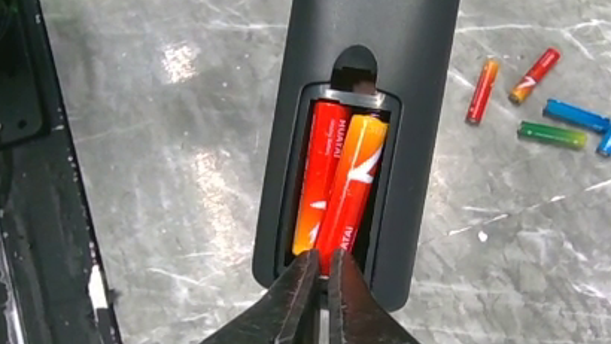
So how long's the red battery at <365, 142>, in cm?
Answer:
4.3 centimetres
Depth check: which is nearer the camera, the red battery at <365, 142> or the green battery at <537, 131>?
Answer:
the red battery
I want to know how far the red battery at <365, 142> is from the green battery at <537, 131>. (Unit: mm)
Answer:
272 millimetres
